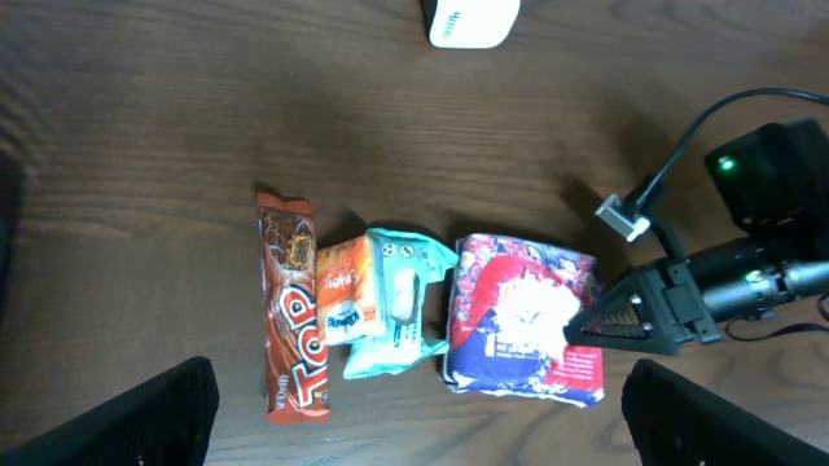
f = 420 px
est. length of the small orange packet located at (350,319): 7 cm.
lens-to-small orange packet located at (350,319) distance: 30 cm.
